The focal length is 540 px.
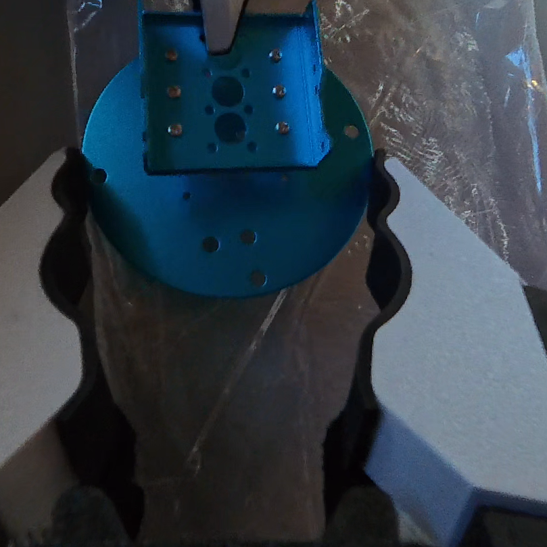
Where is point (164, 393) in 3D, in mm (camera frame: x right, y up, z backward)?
(-29, -30, -147)

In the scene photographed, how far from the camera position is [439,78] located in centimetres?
20.1

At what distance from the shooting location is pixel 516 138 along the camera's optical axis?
210 millimetres

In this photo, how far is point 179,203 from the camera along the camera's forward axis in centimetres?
13.5

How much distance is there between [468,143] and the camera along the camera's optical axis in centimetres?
20.1

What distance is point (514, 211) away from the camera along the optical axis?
20.4 centimetres

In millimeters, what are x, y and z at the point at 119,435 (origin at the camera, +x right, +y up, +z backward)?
(-39, -39, -140)

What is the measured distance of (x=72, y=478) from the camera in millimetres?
74

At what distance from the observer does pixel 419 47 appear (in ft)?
0.655

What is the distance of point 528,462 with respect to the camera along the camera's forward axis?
69 millimetres

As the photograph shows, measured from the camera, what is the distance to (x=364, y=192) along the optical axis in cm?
14.6
